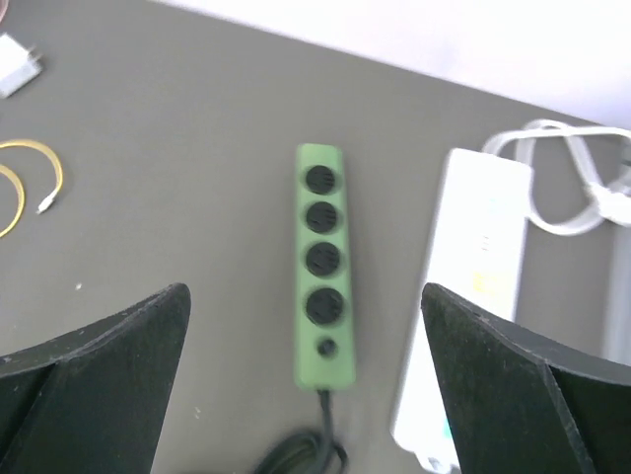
From the camera's spot, on which side of the green socket strip at (325,346) should I tell someone to look for the white power strip at (476,247), right or left?
right

With x increasing to the right across the image, is the x-coordinate of the white power strip at (476,247) greater than that of the green socket strip at (325,346)?
yes

